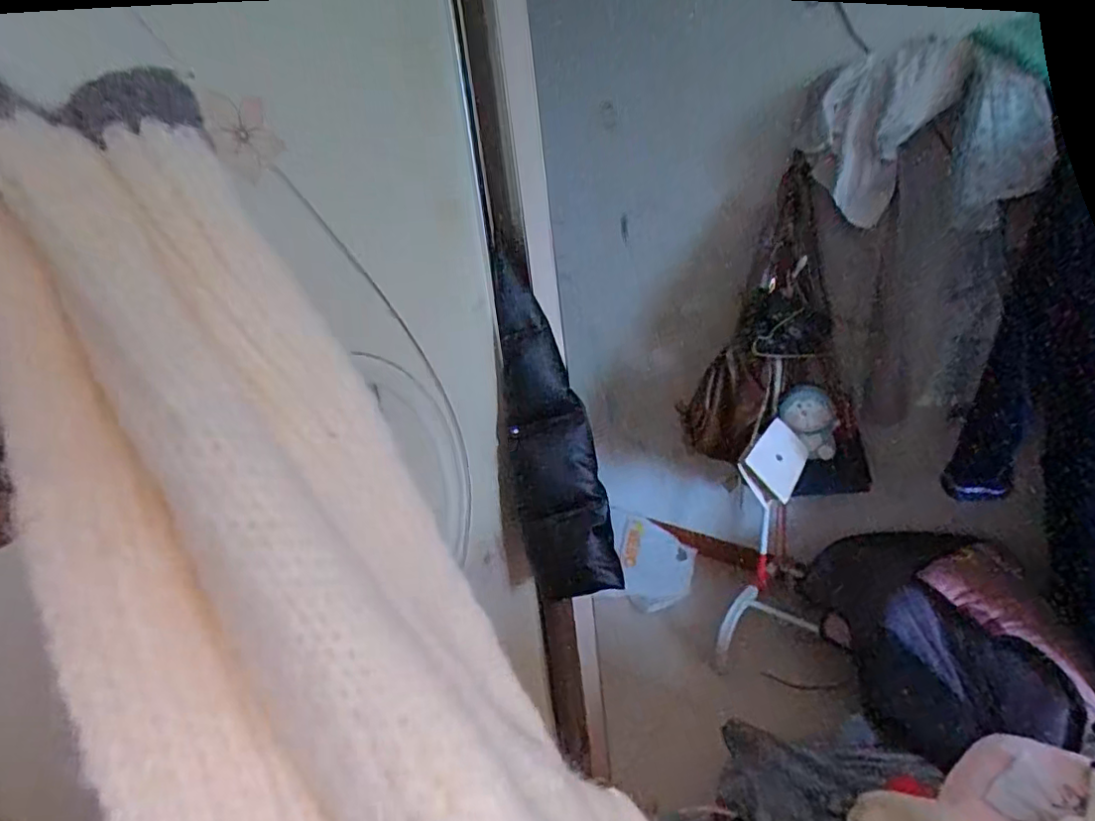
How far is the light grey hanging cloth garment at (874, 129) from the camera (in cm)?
127.8
